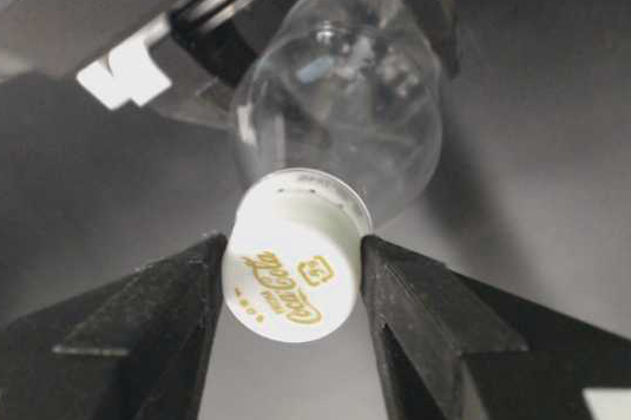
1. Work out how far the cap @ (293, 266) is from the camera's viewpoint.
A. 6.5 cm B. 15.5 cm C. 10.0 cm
B
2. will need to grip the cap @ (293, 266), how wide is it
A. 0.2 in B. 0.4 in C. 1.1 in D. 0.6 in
C
